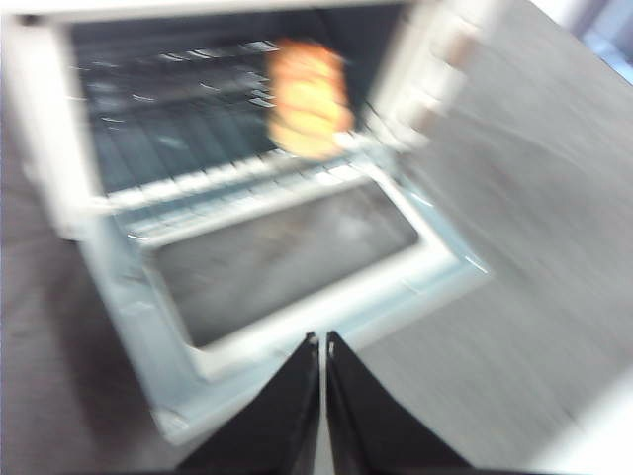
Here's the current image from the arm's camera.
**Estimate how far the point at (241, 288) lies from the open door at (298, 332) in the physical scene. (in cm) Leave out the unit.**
7.7

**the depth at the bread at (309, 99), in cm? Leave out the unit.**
35.3

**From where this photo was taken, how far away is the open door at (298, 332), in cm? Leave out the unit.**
31.7

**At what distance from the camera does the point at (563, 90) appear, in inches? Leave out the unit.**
28.9

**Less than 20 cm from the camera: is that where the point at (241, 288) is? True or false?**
false

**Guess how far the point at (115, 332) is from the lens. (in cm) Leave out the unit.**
32.1

